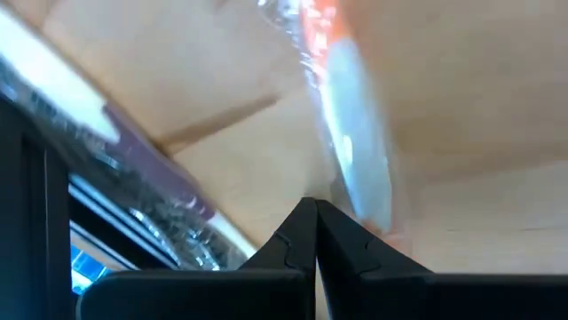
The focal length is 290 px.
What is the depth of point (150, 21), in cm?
7.1
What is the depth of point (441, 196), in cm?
8.2
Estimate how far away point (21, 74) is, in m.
0.098
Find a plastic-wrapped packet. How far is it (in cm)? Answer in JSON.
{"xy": [311, 20], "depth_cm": 6.2}
